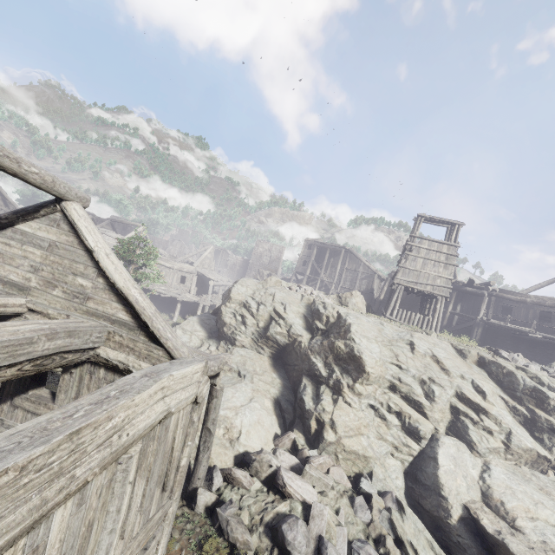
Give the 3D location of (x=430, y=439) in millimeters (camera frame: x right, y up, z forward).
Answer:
(6188, -6538, 11219)

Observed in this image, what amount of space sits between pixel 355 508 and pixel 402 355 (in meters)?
6.38

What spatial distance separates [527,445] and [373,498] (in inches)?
296

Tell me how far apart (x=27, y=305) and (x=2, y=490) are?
18.4 feet

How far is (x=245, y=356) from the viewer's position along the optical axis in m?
15.1

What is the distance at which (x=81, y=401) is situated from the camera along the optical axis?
126 inches

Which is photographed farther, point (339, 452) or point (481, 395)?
point (481, 395)

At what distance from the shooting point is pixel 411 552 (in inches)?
304

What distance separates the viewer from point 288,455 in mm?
9641

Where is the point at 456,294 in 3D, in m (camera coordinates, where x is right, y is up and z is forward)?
(17.03, -1.61, 26.39)

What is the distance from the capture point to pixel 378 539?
8.01 m

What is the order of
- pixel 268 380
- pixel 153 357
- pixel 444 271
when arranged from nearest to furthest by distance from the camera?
pixel 153 357 → pixel 268 380 → pixel 444 271

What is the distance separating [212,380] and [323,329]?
7.58m

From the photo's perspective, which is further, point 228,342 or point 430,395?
point 228,342

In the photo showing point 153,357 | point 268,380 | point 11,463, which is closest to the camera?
point 11,463

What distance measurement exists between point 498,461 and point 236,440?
10.7 m

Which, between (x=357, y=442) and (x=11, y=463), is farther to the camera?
(x=357, y=442)

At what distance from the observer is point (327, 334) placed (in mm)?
14078

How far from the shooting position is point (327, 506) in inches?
320

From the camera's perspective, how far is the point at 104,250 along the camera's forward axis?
21.2ft

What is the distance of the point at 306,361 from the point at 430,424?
5629 mm

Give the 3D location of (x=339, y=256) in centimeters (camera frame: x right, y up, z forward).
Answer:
(968, 332, 4334)

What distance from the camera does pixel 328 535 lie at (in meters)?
7.50
